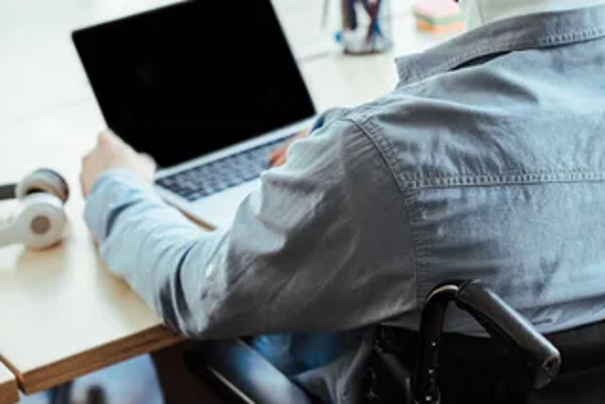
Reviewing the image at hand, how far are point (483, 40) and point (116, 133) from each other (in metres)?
0.72

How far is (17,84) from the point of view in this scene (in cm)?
247

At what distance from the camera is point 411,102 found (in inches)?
51.3

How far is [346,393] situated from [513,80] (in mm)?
347

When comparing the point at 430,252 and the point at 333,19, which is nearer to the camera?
the point at 430,252

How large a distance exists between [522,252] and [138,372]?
186 cm

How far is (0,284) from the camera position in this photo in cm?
175

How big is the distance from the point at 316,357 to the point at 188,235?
20cm

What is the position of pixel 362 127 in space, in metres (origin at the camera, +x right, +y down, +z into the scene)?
(0.05, -0.06, 1.29)

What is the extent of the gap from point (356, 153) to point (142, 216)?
0.47 m

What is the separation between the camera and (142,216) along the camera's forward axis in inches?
66.7

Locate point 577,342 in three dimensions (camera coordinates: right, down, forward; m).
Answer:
(0.24, 0.12, 1.31)

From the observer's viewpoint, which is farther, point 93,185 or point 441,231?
point 93,185

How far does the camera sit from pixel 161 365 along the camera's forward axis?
202 cm

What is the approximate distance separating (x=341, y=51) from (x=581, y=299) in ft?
3.84

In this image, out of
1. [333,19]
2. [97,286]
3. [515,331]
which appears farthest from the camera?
[333,19]

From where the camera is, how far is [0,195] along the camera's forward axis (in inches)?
76.8

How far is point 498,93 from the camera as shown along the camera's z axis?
1321 millimetres

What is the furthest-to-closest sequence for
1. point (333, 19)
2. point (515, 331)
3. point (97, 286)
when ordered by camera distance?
point (333, 19) > point (97, 286) > point (515, 331)

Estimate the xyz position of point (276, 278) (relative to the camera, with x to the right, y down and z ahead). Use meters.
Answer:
(-0.02, 0.07, 1.38)

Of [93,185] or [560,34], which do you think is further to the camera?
[93,185]

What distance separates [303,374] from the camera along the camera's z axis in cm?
160

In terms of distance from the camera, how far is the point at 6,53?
8.64ft
